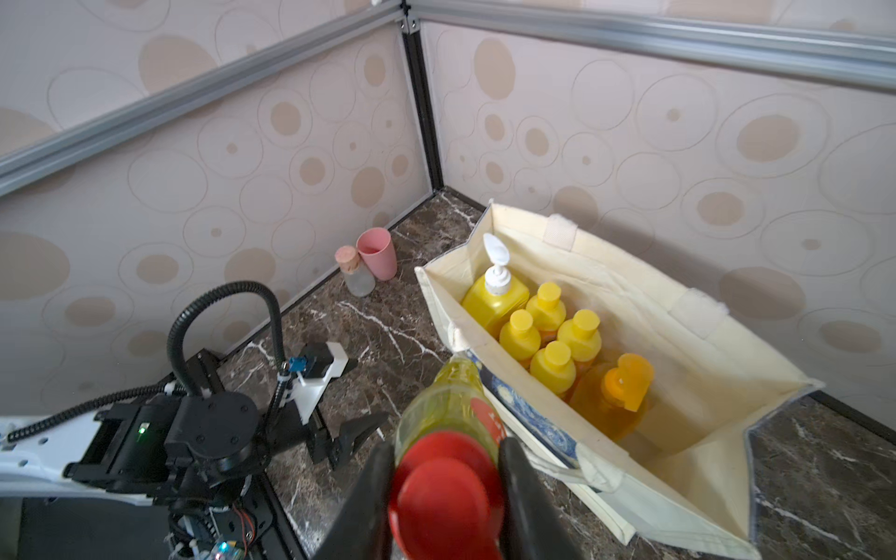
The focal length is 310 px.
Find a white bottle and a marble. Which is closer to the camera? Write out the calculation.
White bottle: at (359, 278), depth ≈ 70.4 cm
Marble: at (816, 529), depth ≈ 41.7 cm
Depths: 41.7 < 70.4
Answer: marble
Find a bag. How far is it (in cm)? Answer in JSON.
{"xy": [701, 421], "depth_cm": 37.7}
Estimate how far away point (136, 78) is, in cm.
44.8
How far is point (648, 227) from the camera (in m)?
0.591
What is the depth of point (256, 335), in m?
0.717
